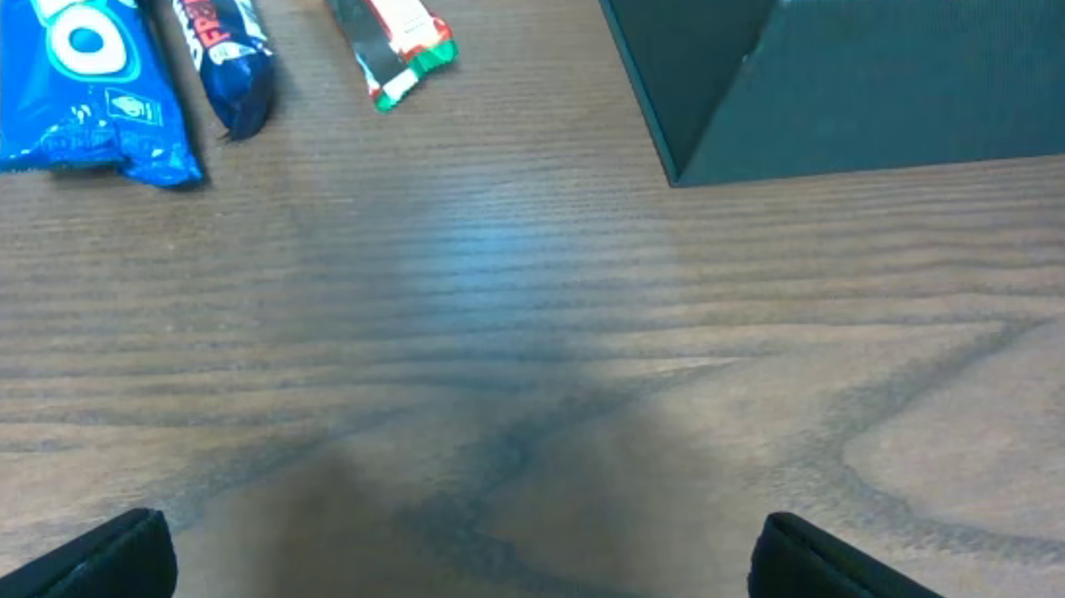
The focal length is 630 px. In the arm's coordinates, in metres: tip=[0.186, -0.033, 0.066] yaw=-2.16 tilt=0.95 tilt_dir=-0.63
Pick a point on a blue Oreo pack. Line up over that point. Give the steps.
Blue Oreo pack: pixel (88, 98)
Going straight down, the gripper lands at: (434, 592)
Offset right in the picture ≈ -0.113 m
Offset up in the picture ≈ 0.137 m
Picture right, in the arm's axes = (cos(yaw), sin(yaw)) = (cos(-2.16), sin(-2.16)) = (-0.556, -0.831)
Picture up, in the arm's axes = (-sin(yaw), cos(yaw)) = (0.831, -0.556)
Move = offset right × picture right + offset up × picture up = -0.113 × (-0.556, -0.831) + 0.137 × (0.831, -0.556) = (0.177, 0.018) m
New position = tip + move = (0.186, -0.033) + (0.177, 0.018) = (0.363, -0.015) m
Length of the move = √(0.177² + 0.018²) = 0.178 m
Lined up before the move (within 0.02 m)? 0.178 ≥ 0.02, so no
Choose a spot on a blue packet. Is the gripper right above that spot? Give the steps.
Blue packet: pixel (226, 39)
Going straight down, the gripper lands at: (434, 592)
Offset right in the picture ≈ -0.077 m
Offset up in the picture ≈ 0.169 m
Picture right, in the arm's axes = (cos(yaw), sin(yaw)) = (cos(-2.16), sin(-2.16)) = (-0.556, -0.831)
Picture up, in the arm's axes = (-sin(yaw), cos(yaw)) = (0.831, -0.556)
Move = offset right × picture right + offset up × picture up = -0.077 × (-0.556, -0.831) + 0.169 × (0.831, -0.556) = (0.183, -0.030) m
New position = tip + move = (0.186, -0.033) + (0.183, -0.030) = (0.369, -0.063) m
Length of the move = √(0.183² + (-0.030)²) = 0.185 m
Lined up (within 0.02 m)? 0.185 ≥ 0.02, so no
